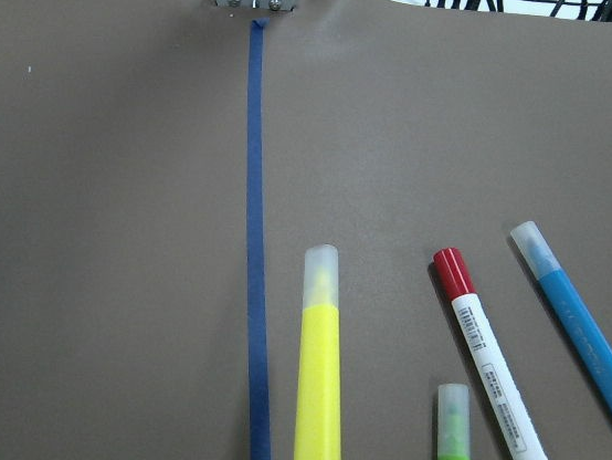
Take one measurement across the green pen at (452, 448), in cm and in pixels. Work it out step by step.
True size ≈ 1.5 cm
Edges: (438, 448), (468, 448)
Apparent size = 468 - 438 = 30 px
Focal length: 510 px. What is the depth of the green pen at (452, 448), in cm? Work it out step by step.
Depth = focal length · true size / apparent size = 510 · 1.5 / 30 = 25.5 cm
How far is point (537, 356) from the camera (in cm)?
28.7
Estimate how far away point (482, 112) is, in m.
0.382
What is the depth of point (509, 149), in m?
0.365
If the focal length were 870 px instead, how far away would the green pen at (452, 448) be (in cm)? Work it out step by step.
Depth = focal length · true size / apparent size = 870 · 1.5 / 30 = 43.5 cm
